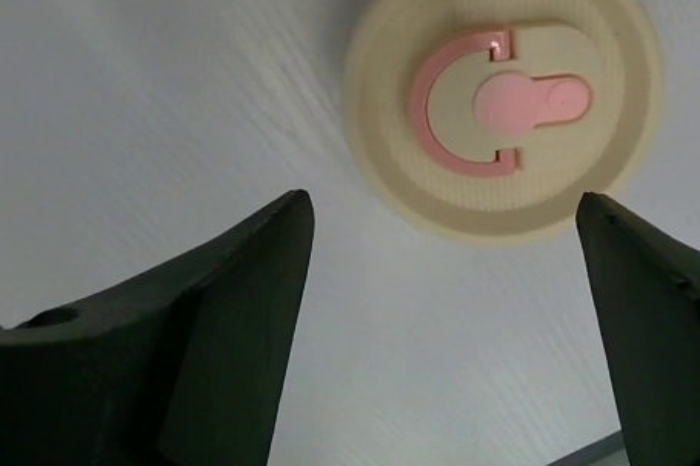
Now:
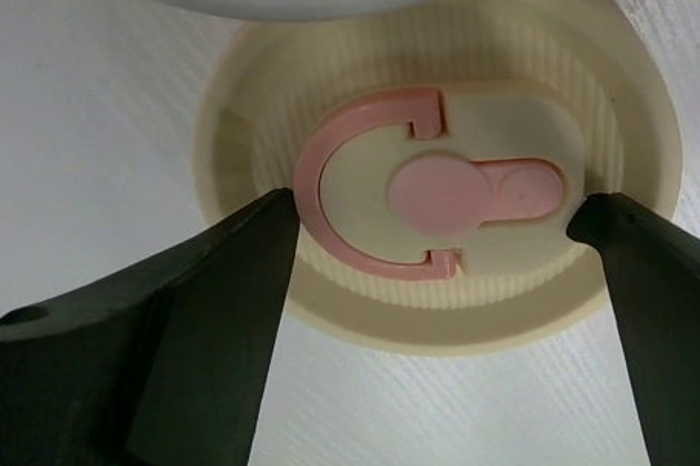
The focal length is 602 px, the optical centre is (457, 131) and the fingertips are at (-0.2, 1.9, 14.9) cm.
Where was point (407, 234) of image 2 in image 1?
[484, 136]
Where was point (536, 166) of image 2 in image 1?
[572, 80]
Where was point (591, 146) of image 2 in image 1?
[603, 70]
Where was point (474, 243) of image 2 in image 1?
[529, 142]
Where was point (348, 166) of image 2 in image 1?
[448, 82]
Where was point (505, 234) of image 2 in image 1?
[550, 133]
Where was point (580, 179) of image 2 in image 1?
[599, 90]
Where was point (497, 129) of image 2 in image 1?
[548, 53]
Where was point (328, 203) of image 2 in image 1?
[432, 113]
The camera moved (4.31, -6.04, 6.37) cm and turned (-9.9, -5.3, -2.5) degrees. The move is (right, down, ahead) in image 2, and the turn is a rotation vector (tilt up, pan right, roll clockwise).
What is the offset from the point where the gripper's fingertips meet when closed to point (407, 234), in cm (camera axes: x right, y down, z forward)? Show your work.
In image 1: (484, 136)
Lens distortion: small
Corrected for the turn = (484, 136) rotated by (9.9, 5.3, 2.5) degrees = (543, 33)
Disparity in y = 33 - 234 = -201 px
Pixels from centre = 33 - 131 = -98 px
Depth = (focal length · move down - pixels from centre · move ahead) / disparity = (602 · (-6.04) - (-98) · 6.37) / (-201) = (-3636.08 - (-624.26)) / (-201) = -3011.82 / (-201) = 15.0 cm
Right of the camera = (x - centre x) · depth / focal length = (407 - 457) · 15.0 / 602 = -1.2 cm
Down from the camera = (y - centre y) · depth / focal length = (234 - 131) · 15.0 / 602 = 2.6 cm
Offset = (right, down, depth) - fingertips = (-1.2, 2.6, 15.0) - (-0.2, 1.9, 14.9) = (-1.0, 0.7, 0.1) cm
Between the fingers? yes
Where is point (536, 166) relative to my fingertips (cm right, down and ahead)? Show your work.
In image 1: (572, 80)
Lens distortion: small
Corrected for the turn = (572, 80) rotated by (9.9, 5.3, 2.5) degrees = (640, -23)
Disparity in y = -23 - 166 = -189 px
Pixels from centre = -23 - 131 = -154 px
Depth = (focal length · move down - pixels from centre · move ahead) / disparity = (602 · (-6.04) - (-154) · 6.37) / (-189) = (-3636.08 - (-980.98)) / (-189) = -2655.1 / (-189) = 14.0 cm
Right of the camera = (x - centre x) · depth / focal length = (536 - 457) · 14.0 / 602 = 1.8 cm
Down from the camera = (y - centre y) · depth / focal length = (166 - 131) · 14.0 / 602 = 0.8 cm
Offset = (right, down, depth) - fingertips = (1.8, 0.8, 14.0) - (-0.2, 1.9, 14.9) = (2.0, -1.1, -0.9) cm
Between the fingers? maybe
